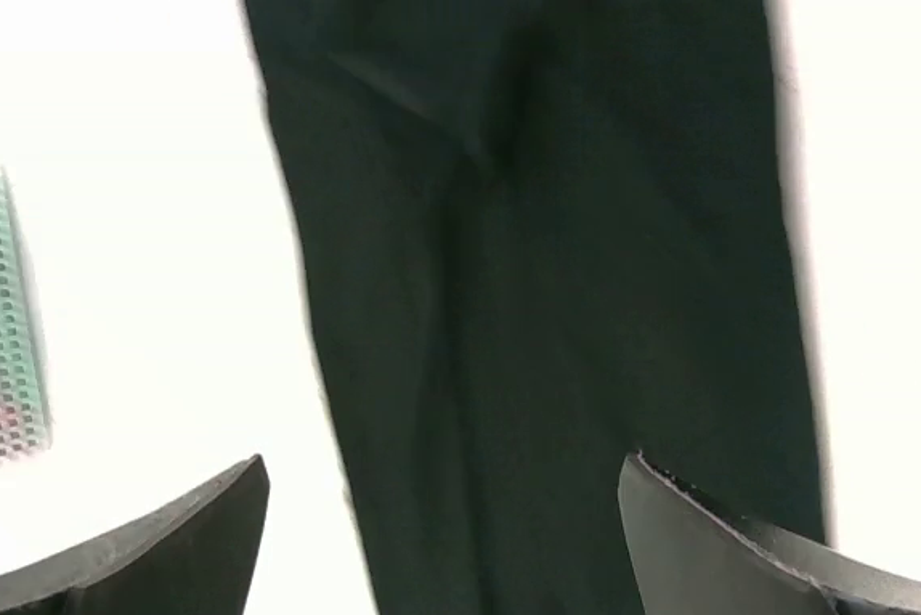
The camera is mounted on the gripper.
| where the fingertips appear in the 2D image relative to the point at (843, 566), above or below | above |
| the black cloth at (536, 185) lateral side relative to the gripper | right |
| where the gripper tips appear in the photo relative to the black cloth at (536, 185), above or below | below |
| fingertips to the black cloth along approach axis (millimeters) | 184 |
